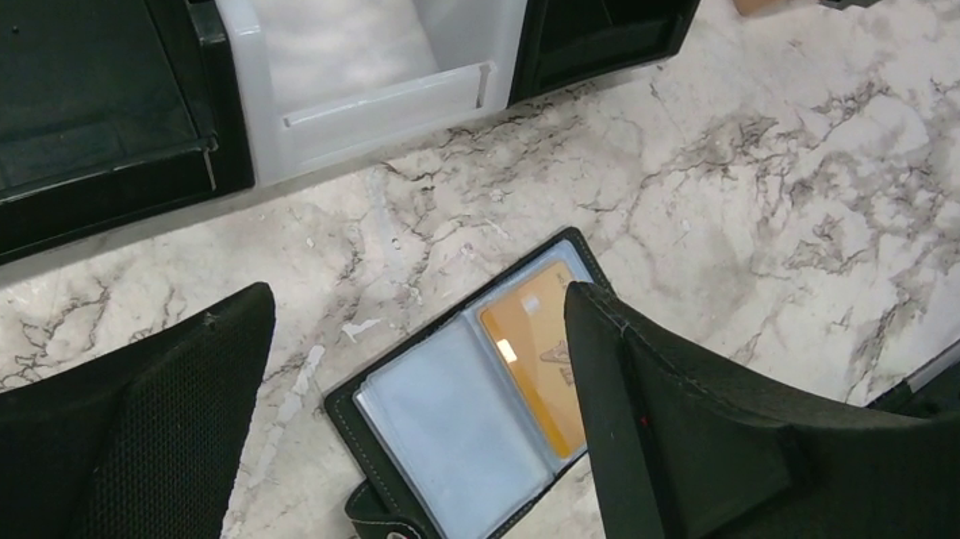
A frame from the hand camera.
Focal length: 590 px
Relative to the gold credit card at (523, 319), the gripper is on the left.
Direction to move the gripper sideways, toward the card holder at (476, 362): right.
